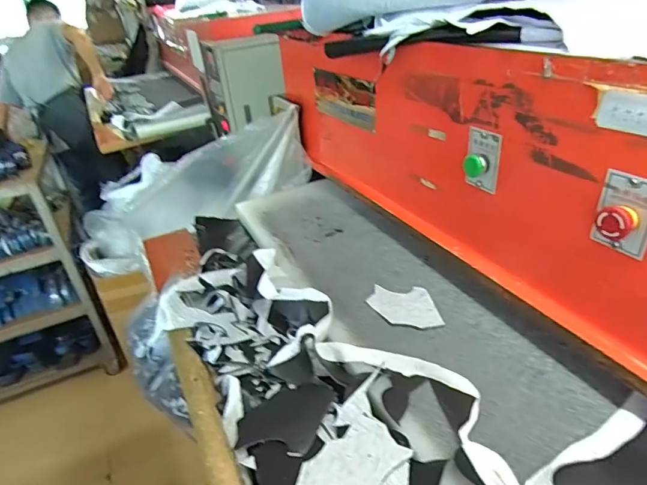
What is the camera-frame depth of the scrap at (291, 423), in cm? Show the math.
Edge pixels: (235, 448), (335, 392)
Actual span parallel to the image plane ≈ 15.7 cm
Apparent span = √((335 - 235)² + (448 - 392)²) = 115 px
Focal length ≈ 430 px
Depth = focal length × actual span / apparent span = 430 × 15.7 / 115 = 58.7 cm
